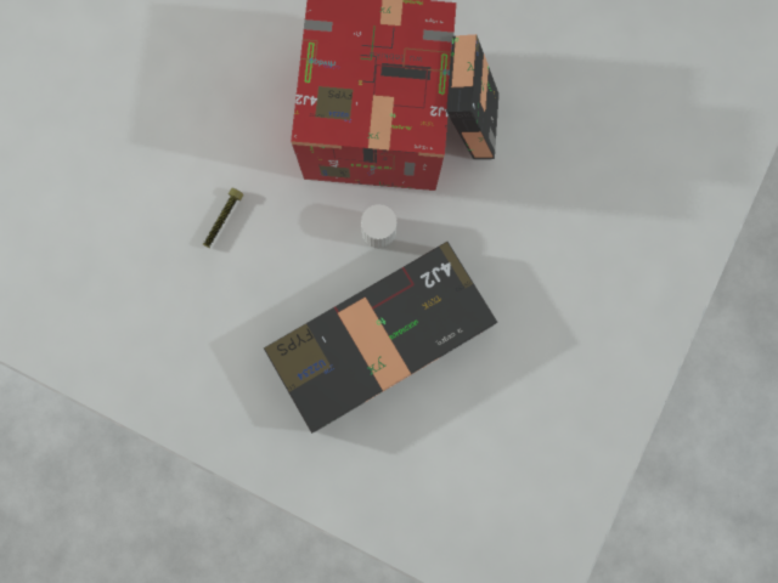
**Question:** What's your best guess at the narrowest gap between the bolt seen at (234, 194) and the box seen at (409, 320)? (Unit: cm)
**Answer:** 7.8 cm

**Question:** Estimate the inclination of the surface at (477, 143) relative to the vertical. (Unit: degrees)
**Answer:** 0°

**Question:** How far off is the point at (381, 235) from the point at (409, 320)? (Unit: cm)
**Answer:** 5.6 cm

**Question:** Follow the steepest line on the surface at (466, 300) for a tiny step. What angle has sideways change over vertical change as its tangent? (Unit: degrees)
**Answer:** 90°

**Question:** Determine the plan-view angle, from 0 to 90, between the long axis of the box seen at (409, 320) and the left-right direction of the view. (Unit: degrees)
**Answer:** 31°

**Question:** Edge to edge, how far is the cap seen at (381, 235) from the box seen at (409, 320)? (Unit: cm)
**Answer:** 2.1 cm

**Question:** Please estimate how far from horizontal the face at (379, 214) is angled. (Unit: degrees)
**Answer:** 0°

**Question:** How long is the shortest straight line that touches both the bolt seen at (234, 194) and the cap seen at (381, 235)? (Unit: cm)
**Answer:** 8.2 cm

